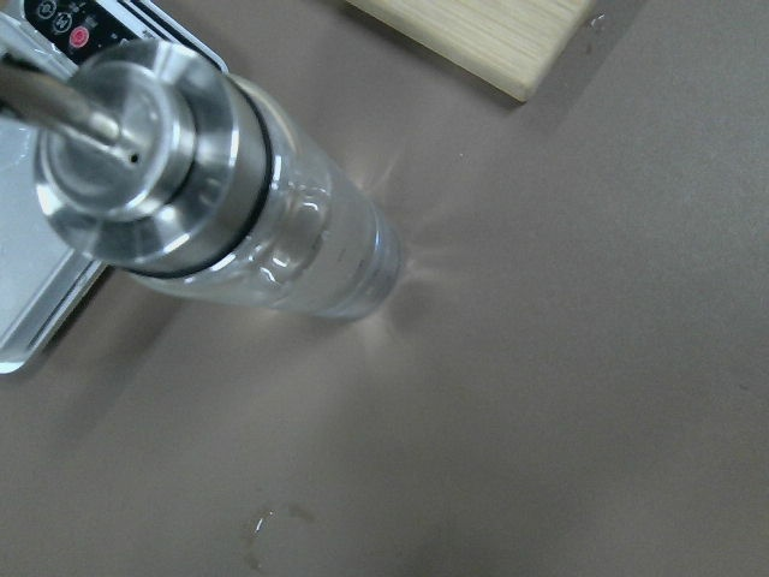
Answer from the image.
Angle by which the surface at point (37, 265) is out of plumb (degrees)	88
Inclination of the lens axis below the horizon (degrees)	78
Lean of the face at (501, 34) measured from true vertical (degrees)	88
